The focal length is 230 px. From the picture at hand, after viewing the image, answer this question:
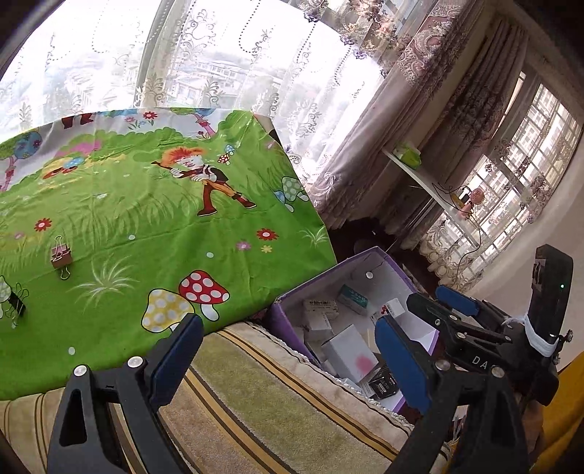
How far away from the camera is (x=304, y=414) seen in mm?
137

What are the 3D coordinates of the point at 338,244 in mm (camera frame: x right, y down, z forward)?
(335, -52, 1453)

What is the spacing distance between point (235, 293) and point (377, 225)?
5.635ft

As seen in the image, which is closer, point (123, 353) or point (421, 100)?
point (123, 353)

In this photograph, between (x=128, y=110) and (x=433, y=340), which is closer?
(x=433, y=340)

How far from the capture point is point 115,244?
9.52 inches

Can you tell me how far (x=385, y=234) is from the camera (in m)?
1.70

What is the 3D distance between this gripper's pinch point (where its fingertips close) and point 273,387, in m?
0.08

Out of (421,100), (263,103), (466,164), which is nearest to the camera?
(263,103)

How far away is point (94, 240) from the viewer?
0.23 m

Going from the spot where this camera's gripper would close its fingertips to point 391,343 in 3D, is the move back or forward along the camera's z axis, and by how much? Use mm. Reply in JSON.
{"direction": "back", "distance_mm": 42}

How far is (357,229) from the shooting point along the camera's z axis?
5.425 feet

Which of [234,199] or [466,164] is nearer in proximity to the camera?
[234,199]

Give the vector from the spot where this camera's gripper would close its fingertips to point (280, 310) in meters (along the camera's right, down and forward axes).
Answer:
(-0.008, 0.039, 0.145)

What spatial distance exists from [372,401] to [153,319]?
0.810ft

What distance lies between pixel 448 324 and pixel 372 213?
68.74 inches

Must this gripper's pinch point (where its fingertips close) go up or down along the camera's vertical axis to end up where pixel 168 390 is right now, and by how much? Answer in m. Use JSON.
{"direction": "down", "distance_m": 0.019}

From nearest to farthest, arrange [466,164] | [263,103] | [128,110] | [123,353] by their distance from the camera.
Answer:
1. [123,353]
2. [128,110]
3. [263,103]
4. [466,164]

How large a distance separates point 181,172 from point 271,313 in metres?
0.33

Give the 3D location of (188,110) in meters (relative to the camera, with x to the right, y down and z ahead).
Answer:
(-0.300, -0.430, 0.537)

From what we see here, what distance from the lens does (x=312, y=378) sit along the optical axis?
180 millimetres

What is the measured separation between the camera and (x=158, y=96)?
0.46 meters

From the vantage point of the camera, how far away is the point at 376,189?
56.86 inches

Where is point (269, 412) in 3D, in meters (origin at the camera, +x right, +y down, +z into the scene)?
(-0.013, 0.117, 0.133)

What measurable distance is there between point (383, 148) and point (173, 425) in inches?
46.93

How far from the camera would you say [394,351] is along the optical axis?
8.6cm

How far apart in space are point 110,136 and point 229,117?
0.33m
